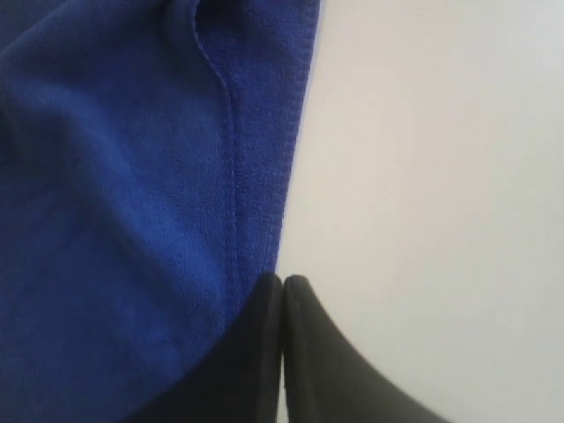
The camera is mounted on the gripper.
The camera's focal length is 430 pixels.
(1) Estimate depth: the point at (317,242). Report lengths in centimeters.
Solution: 19.8
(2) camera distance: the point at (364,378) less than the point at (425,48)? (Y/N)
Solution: Y
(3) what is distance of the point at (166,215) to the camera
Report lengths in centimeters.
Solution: 19.2
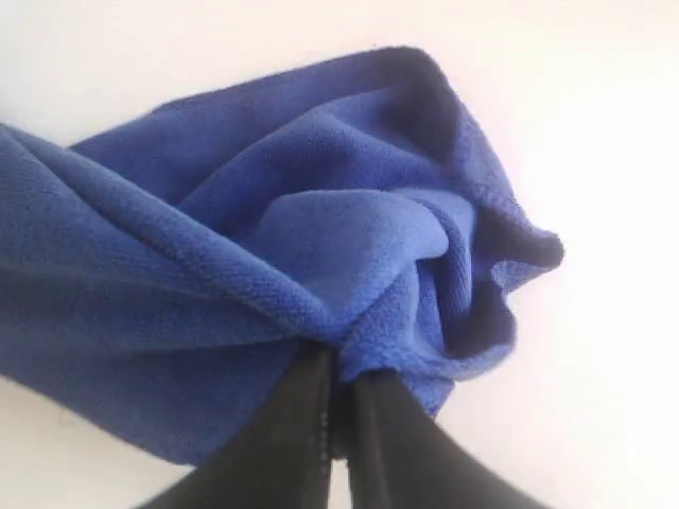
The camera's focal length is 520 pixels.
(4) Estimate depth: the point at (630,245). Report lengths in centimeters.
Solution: 26.2
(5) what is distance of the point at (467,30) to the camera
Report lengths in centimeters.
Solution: 26.3
